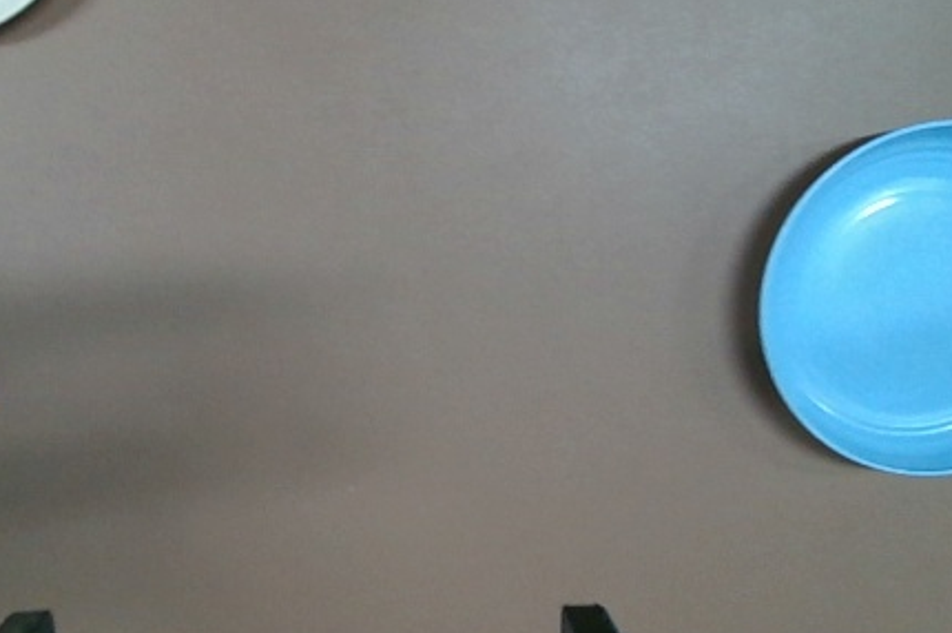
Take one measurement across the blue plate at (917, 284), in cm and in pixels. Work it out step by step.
Real span ≈ 19.3 cm
Edges: (915, 127), (915, 472)
Span in pixels = 472 - 127 = 345 px
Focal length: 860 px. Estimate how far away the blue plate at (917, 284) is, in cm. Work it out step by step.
Depth = focal length * real span / span in pixels = 860 * 19.3 / 345 = 48.1 cm
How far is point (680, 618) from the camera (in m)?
0.520
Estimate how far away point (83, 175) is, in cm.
49.1
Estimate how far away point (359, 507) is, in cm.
51.6
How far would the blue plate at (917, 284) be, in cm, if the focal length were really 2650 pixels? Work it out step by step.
Depth = focal length * real span / span in pixels = 2650 * 19.3 / 345 = 148.2 cm
